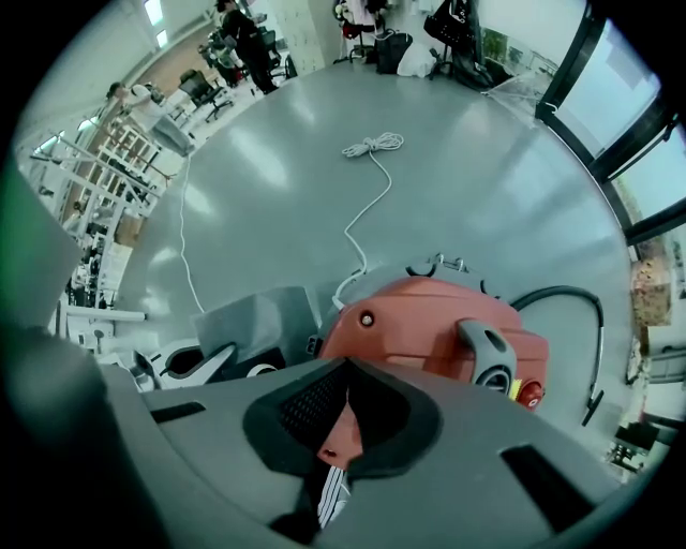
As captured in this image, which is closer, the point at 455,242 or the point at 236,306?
the point at 236,306

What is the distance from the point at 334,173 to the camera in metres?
0.64

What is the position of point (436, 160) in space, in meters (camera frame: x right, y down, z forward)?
(0.391, -0.530, 0.587)

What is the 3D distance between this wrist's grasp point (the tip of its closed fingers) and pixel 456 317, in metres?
0.09

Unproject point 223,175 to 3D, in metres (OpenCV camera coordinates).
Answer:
(-0.825, -0.669, 0.797)

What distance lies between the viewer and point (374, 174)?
61.2cm

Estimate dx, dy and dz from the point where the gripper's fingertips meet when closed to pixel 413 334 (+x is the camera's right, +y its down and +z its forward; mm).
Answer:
(53, -12, 3)

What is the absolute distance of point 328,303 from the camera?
1.770 feet

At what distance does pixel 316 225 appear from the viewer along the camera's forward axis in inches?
23.73

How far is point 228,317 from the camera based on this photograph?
6.86 inches

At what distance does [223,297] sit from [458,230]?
39.58 inches

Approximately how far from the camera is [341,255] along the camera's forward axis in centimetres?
56.6

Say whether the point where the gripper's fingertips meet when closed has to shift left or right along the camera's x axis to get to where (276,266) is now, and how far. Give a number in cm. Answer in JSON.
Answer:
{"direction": "left", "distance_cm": 28.1}

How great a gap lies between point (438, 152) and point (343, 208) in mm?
543

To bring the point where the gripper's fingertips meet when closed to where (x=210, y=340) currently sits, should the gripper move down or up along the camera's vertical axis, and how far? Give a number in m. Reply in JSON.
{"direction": "down", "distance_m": 0.022}

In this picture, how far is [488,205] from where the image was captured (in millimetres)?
519

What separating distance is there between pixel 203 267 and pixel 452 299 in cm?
101.5

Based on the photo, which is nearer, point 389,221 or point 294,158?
point 389,221

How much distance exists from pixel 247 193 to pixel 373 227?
689 millimetres

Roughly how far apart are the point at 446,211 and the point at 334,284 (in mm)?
499

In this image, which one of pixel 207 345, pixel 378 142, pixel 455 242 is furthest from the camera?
pixel 378 142

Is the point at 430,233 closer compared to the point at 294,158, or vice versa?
the point at 430,233

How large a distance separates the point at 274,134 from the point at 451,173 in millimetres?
1058

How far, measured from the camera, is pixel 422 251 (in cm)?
52.7

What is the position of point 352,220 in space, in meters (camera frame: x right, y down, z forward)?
(0.008, -0.214, 0.585)

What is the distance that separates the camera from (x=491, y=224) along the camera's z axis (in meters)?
0.51

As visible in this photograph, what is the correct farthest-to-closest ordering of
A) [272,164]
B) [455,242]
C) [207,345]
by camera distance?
1. [272,164]
2. [455,242]
3. [207,345]
